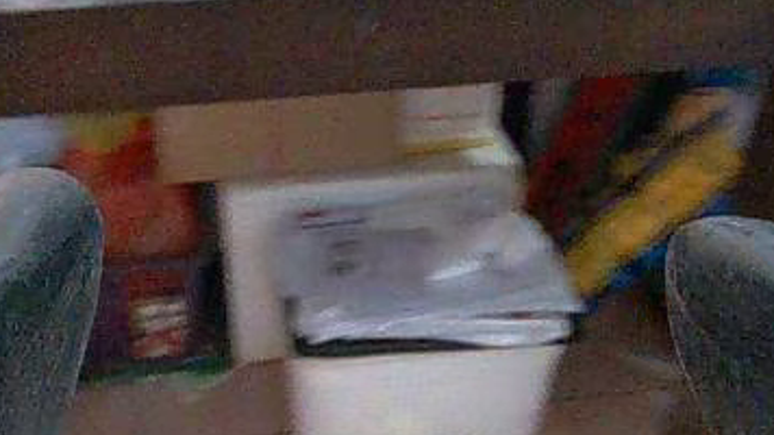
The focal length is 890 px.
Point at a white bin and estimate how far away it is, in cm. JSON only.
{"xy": [420, 357], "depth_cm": 96.6}
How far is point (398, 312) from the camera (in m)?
0.948
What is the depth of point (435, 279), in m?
0.991
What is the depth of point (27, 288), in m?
0.078
